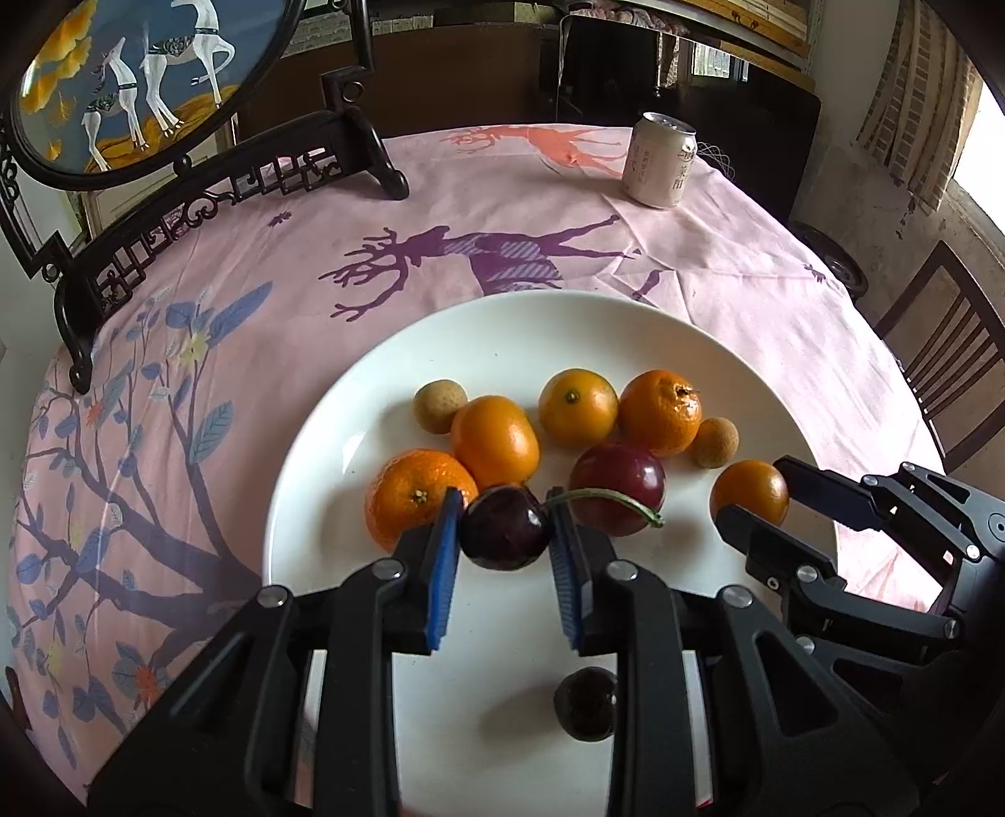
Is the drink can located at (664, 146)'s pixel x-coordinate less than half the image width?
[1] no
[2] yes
1
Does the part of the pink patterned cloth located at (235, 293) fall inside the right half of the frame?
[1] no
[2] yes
1
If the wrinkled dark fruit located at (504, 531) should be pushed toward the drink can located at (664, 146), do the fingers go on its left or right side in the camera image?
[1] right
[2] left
2
